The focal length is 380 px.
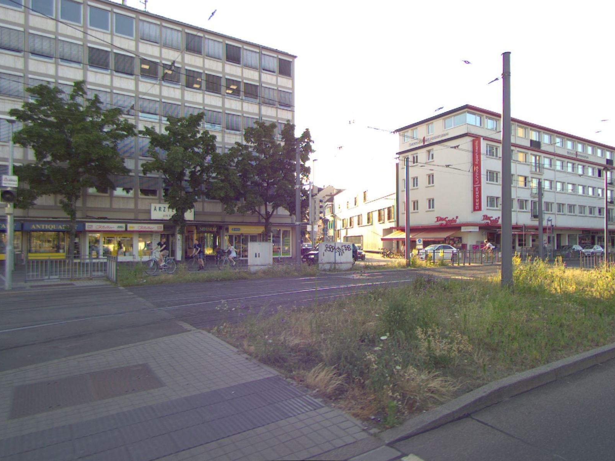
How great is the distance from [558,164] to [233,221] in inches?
1786

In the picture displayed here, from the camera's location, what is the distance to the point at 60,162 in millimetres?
28012

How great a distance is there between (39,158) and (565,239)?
204 ft

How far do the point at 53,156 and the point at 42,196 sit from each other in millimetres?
3340

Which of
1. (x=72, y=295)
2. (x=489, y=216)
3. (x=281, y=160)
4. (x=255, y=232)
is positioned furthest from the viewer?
(x=489, y=216)

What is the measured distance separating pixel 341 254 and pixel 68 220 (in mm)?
19841

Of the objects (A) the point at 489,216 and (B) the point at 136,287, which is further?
(A) the point at 489,216

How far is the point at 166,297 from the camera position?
1020cm

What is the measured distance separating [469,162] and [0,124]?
4151cm

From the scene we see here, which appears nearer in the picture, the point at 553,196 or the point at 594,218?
the point at 553,196

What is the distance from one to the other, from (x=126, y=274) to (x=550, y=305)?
13242 mm

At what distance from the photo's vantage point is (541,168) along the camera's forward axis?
4889cm

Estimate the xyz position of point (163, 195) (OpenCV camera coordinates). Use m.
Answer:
(-10.31, -2.37, 27.13)

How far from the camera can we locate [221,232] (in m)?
34.2

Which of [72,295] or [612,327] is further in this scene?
[72,295]

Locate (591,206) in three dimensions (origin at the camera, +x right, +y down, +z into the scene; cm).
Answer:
(4246, -343, 5647)

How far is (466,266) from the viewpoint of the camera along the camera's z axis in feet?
73.5

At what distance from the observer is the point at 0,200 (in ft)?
86.1

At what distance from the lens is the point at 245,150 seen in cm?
2853

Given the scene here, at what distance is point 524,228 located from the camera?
39139mm

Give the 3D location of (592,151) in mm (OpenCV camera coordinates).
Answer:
(42791, -11400, 56670)

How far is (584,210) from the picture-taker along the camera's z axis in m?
54.8

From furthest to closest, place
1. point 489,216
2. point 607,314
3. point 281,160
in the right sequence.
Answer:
point 489,216
point 281,160
point 607,314
